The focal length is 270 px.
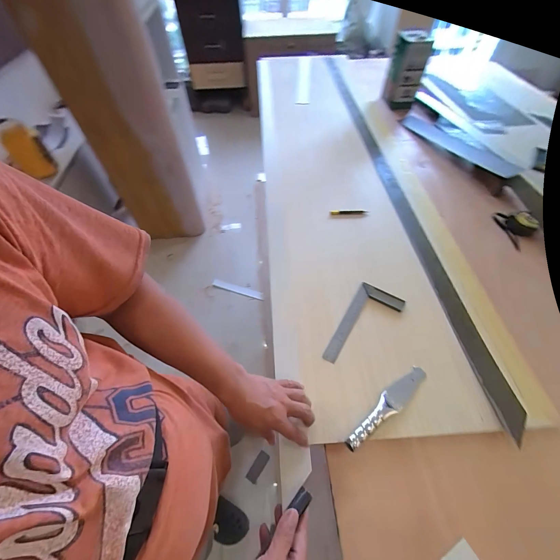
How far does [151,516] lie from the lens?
239 millimetres

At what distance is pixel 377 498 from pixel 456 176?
921 mm

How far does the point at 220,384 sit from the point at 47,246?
0.880ft

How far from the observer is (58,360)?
19.2cm

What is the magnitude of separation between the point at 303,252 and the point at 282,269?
228 millimetres

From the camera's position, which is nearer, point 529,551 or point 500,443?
point 529,551

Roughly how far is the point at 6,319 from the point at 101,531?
16.8 centimetres

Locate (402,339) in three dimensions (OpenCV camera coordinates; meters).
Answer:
(0.245, 0.120, 0.533)

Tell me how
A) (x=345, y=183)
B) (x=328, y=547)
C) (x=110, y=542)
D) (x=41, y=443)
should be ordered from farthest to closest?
(x=345, y=183), (x=328, y=547), (x=110, y=542), (x=41, y=443)

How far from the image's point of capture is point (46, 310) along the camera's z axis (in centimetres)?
19.5

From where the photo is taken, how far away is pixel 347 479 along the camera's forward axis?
44.6 cm

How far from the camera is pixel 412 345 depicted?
20.66 inches

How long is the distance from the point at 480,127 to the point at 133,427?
147.5 centimetres

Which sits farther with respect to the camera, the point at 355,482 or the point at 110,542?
the point at 355,482

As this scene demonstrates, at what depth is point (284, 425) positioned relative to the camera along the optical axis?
392mm

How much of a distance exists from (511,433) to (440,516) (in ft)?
0.585

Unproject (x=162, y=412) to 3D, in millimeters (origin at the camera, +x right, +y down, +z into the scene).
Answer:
(-133, 150, 301)

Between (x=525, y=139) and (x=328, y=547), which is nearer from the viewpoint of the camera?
(x=328, y=547)

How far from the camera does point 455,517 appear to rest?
1.383ft

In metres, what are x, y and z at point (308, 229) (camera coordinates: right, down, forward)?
(0.204, -0.362, 1.924)

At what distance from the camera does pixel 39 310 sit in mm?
189

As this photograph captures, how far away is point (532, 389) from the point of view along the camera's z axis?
481 millimetres

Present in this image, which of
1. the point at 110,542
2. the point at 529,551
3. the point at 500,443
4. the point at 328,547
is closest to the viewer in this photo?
the point at 110,542
